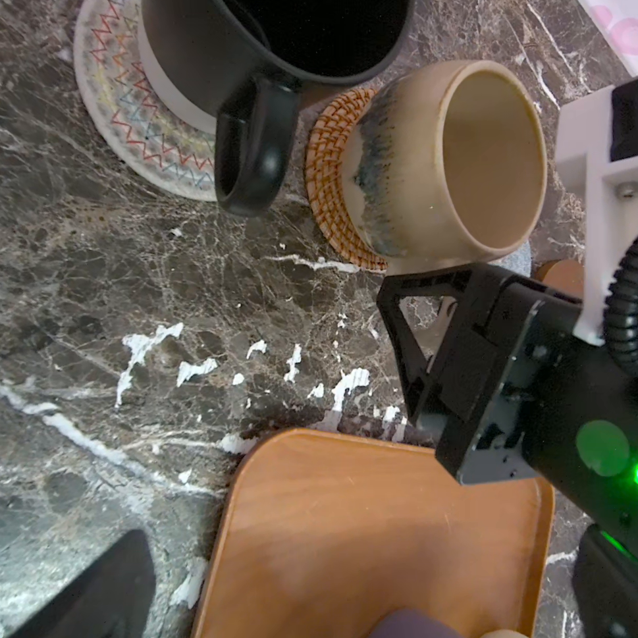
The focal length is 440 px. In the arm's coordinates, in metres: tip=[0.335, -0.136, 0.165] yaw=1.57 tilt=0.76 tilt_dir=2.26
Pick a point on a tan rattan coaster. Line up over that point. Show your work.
Tan rattan coaster: at (332, 182)
Spot straight below the gripper: (167, 410)
Gap right in the image ≈ 0.088 m
Gap up in the image ≈ 0.115 m
Image right, in the arm's axes = (cos(yaw), sin(yaw)) = (cos(1.57), sin(1.57)) = (0.001, 1.000)
Image up, in the arm's axes = (-sin(yaw), cos(yaw)) = (-1.000, 0.001)
Move = gap right × image right + gap up × image up = 0.088 × (0.001, 1.000) + 0.115 × (-1.000, 0.001) = (-0.115, 0.088) m
Target = tip + move = (0.335, -0.136) + (-0.115, 0.088) = (0.220, -0.048) m
Length of the move = √((-0.115)² + 0.088²) = 0.145 m
Lined up before moving (within 0.02 m)? 0.145 ≥ 0.02, so no
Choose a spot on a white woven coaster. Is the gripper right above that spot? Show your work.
White woven coaster: at (126, 106)
Spot straight below the gripper: (167, 410)
Gap right in the image ≈ -0.019 m
Gap up in the image ≈ 0.132 m
Image right, in the arm's axes = (cos(yaw), sin(yaw)) = (cos(1.57), sin(1.57)) = (0.001, 1.000)
Image up, in the arm's axes = (-sin(yaw), cos(yaw)) = (-1.000, 0.001)
Move = gap right × image right + gap up × image up = -0.019 × (0.001, 1.000) + 0.132 × (-1.000, 0.001) = (-0.132, -0.019) m
Target = tip + move = (0.335, -0.136) + (-0.132, -0.019) = (0.203, -0.155) m
Length of the move = √((-0.132)² + (-0.019)²) = 0.133 m
Lined up (within 0.02 m)? 0.133 ≥ 0.02, so no
